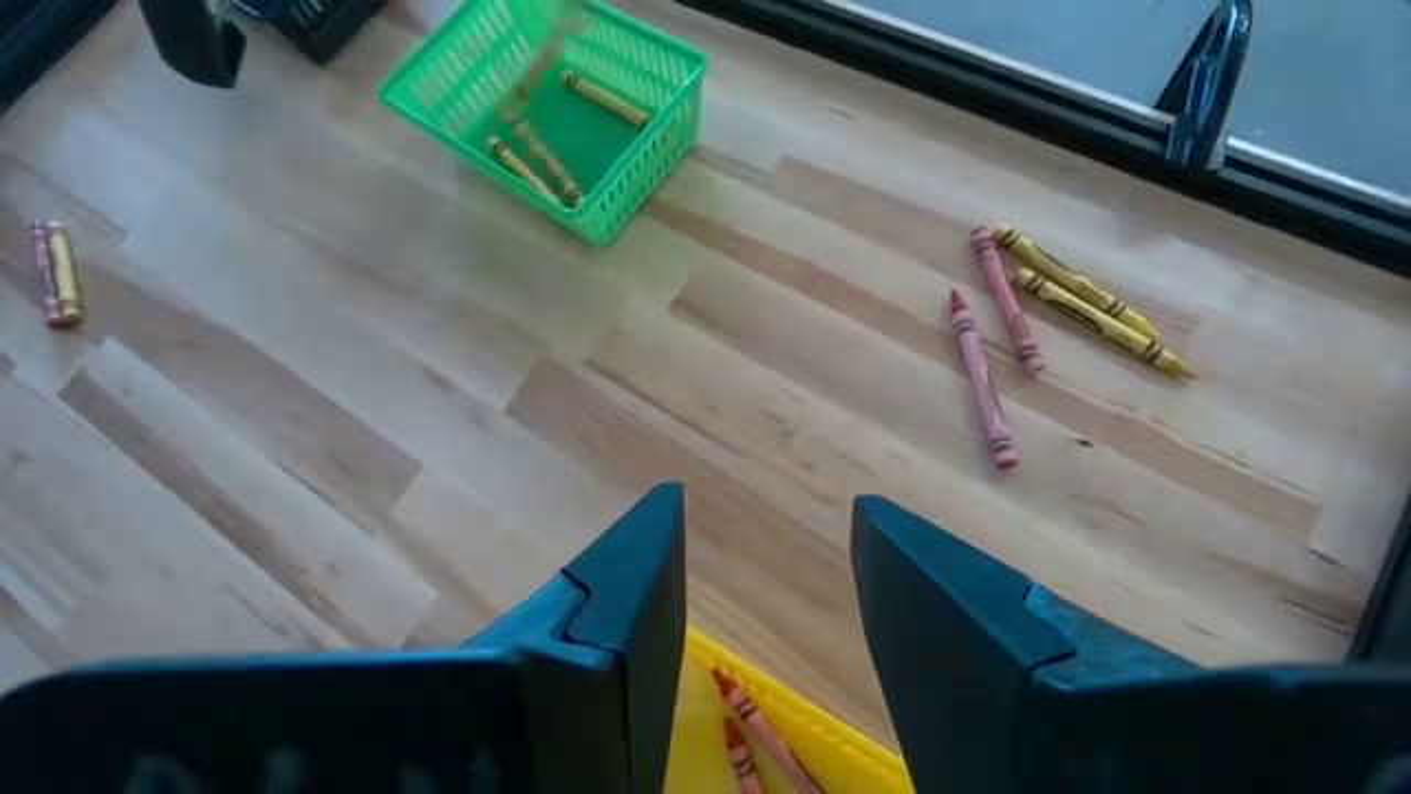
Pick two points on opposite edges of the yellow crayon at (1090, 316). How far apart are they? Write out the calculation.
Actual size ≈ 9.1 cm
Opposite edges: (1017, 274), (1193, 375)
Apparent size = √((1193 − 1017)² + (375 − 274)²) = 203 px
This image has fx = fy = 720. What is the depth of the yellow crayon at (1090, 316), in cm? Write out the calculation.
Depth = focal length × actual size ÷ apparent size = 720 × 9.1 ÷ 203 = 32.3 cm
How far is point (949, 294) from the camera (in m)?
0.361
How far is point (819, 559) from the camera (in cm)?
32.7
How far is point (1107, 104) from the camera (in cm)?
36.3
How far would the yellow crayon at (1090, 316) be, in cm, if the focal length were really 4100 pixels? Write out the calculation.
Depth = focal length × actual size ÷ apparent size = 4100 × 9.1 ÷ 203 = 183.8 cm
